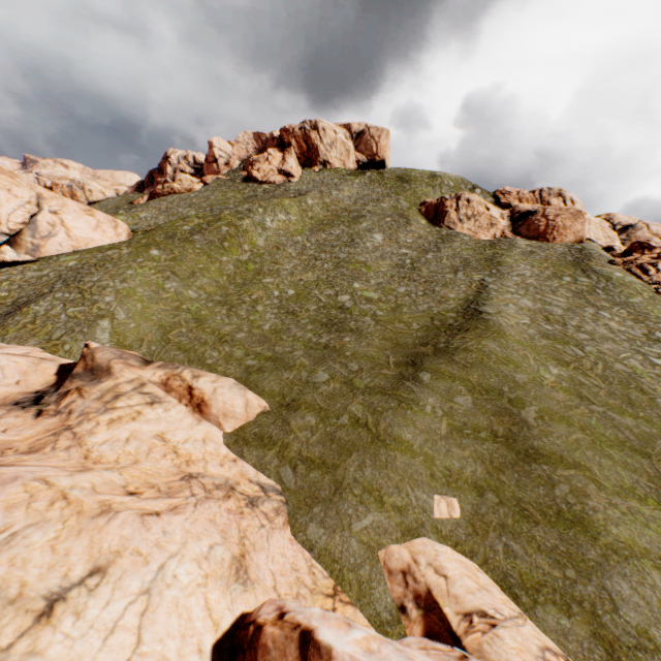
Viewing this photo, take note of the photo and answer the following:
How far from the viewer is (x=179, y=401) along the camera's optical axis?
1797 centimetres

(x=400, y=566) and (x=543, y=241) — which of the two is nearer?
(x=400, y=566)

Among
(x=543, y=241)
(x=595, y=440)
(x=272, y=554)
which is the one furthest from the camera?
(x=543, y=241)

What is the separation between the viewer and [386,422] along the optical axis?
17.1m

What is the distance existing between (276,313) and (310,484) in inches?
745

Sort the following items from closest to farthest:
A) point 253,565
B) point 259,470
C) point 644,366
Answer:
point 253,565 < point 259,470 < point 644,366

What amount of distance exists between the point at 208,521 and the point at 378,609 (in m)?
5.92

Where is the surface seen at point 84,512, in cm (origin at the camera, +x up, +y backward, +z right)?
(-435, -788, -588)

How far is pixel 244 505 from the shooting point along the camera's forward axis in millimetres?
12273

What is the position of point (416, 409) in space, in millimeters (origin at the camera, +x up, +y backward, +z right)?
(-4337, -18141, 4734)

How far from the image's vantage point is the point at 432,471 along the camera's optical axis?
14773mm

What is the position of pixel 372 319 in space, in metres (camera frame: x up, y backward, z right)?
(0.95, -28.92, 3.66)

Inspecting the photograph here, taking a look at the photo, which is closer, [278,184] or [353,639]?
[353,639]

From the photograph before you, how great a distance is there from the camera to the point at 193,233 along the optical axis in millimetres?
39531

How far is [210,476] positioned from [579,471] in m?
15.8

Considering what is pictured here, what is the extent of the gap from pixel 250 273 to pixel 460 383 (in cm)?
2561

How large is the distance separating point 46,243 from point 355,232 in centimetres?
3597

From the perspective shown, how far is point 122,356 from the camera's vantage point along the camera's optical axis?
19219 millimetres

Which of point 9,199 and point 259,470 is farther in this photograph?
point 9,199

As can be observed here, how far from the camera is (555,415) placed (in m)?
17.7

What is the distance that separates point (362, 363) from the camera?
2280 cm

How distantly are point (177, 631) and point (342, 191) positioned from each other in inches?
2631

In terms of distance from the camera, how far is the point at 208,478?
12805 mm
